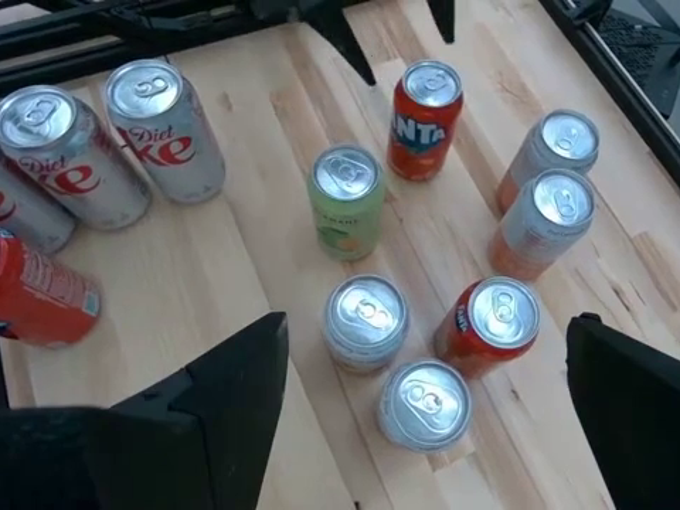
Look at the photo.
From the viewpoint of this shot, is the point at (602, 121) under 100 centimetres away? Yes
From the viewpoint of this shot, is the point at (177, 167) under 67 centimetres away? Yes
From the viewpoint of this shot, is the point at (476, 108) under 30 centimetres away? No
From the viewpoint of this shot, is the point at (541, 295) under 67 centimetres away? Yes
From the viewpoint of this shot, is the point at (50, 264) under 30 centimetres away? No
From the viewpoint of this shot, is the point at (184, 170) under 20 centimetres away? No
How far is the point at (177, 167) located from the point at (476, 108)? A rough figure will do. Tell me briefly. Close to 36 centimetres.
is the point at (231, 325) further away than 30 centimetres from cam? Yes
